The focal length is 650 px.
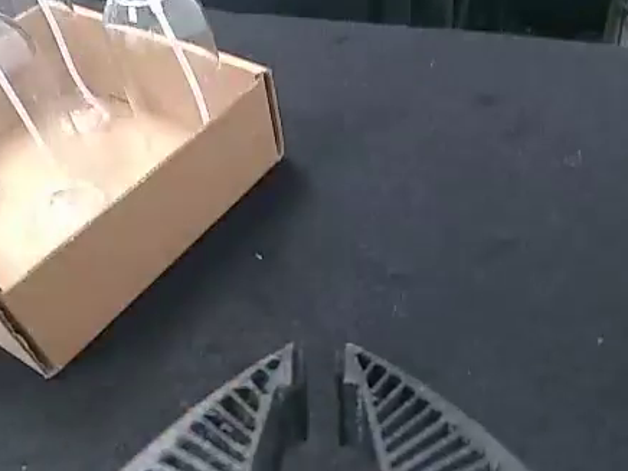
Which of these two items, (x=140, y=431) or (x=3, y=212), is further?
(x=3, y=212)

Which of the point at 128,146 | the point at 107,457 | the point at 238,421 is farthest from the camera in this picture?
the point at 128,146

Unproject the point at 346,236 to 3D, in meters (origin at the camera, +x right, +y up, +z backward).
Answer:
(0.014, -0.001, -0.278)

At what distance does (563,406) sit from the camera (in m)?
0.217

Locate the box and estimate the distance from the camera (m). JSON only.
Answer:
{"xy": [138, 257], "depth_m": 0.268}

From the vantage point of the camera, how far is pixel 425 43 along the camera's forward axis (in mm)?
364

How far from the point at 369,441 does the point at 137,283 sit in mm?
183

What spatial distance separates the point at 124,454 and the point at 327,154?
0.160 meters

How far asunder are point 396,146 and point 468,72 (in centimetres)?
6.7

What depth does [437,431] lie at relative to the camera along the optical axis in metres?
0.103

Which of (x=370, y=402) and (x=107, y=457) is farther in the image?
(x=107, y=457)

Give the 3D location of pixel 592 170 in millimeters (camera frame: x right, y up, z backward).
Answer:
(124, 29, -286)

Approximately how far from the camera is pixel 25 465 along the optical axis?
0.230 meters

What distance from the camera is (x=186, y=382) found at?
0.242m

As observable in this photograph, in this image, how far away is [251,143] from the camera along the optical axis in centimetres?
29.7

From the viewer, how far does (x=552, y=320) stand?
239mm

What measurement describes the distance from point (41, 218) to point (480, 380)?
210mm

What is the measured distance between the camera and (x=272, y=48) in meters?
0.378
